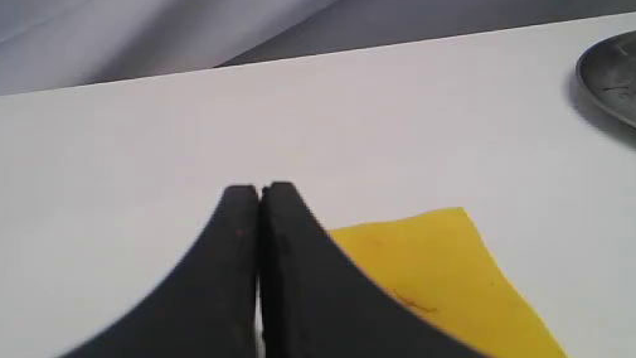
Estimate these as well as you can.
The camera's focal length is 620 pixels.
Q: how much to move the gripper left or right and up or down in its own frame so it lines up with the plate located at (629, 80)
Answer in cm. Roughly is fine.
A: To center the plate located at (629, 80) on the tool axis, the gripper moves 27 centimeters to the right and 8 centimeters down.
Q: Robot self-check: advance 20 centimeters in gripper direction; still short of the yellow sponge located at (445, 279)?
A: No.
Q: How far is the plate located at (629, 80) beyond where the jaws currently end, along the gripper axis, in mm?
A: The forward offset of the plate located at (629, 80) from the gripper's fingertips along the gripper's axis is 330 millimeters.
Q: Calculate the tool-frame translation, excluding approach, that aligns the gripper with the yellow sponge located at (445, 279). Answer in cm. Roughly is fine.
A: To line the gripper up with the yellow sponge located at (445, 279) in its own frame, it should move 7 centimeters to the right and 8 centimeters down.
